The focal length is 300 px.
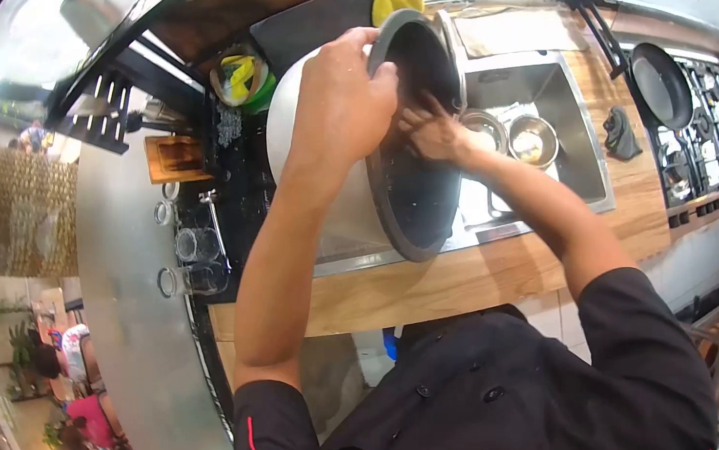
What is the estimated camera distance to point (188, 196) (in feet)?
2.243

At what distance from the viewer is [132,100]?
524mm

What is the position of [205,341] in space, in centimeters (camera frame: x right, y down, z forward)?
(-41.4, 30.7, 68.5)

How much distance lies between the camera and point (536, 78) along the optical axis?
633 mm

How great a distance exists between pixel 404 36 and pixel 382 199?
0.480 meters

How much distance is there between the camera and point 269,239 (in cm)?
25.3

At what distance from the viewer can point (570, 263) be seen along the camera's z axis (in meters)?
0.282

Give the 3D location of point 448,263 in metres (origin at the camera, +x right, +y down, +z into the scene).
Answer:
(0.172, 0.075, 0.564)

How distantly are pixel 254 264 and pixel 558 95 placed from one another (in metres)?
0.769

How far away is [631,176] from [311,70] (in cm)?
72.8

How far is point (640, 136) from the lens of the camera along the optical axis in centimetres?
47.5

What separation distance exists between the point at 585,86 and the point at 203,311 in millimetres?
1118

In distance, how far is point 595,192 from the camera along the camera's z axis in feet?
1.778

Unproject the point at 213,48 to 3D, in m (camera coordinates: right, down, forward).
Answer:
(-0.361, -0.418, 0.569)

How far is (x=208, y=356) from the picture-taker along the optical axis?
0.679 meters

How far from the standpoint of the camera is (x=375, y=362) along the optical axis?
1.399m

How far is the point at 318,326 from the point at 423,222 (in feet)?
1.061

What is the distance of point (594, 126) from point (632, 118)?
15.4cm
